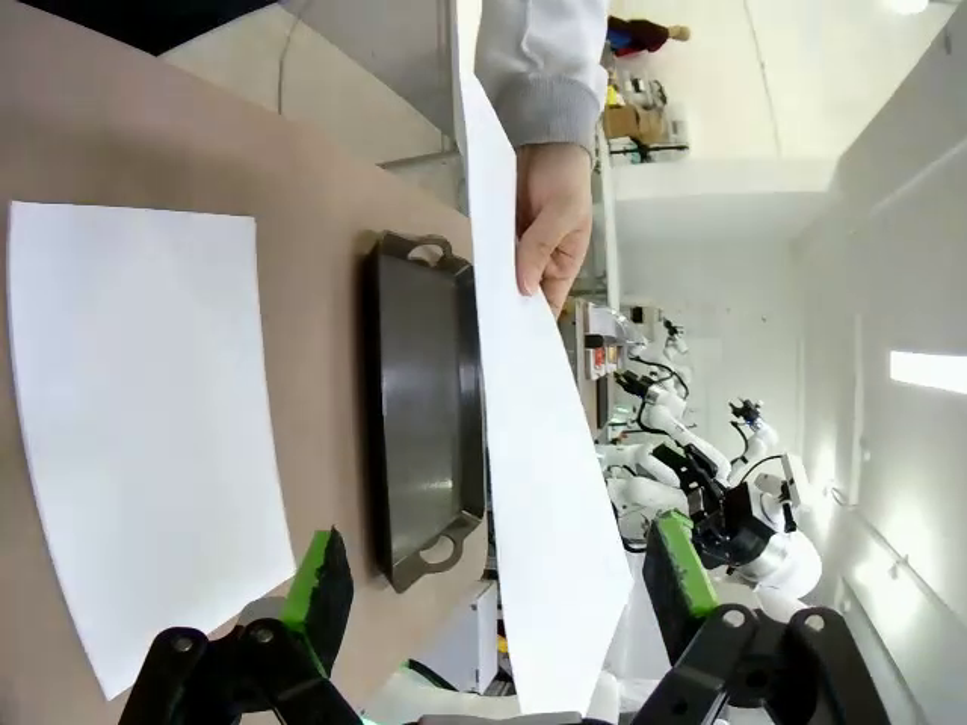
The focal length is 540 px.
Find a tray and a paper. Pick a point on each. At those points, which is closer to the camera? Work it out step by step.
Tray: pixel (420, 343), depth ≈ 67.7 cm
Paper: pixel (136, 328), depth ≈ 29.1 cm
Compare the depths: 29.1 < 67.7
Answer: paper
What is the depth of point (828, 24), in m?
3.825
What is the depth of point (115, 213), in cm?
26.8
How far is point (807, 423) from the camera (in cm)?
473.2
